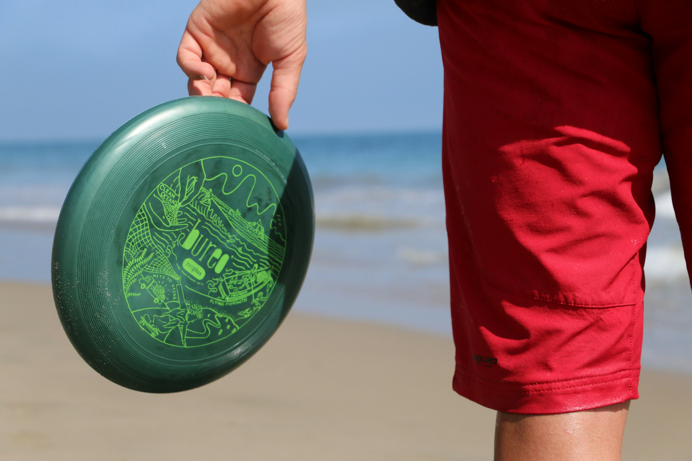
[request] The green frisbee width?
A: 0.746 metres B: 0.440 metres C: 0.260 metres
[reply] C: 0.260 metres
[request] Guess how far the green frisbee is from the lens.
A: 0.398 metres B: 0.736 metres C: 0.215 metres
[reply] B: 0.736 metres
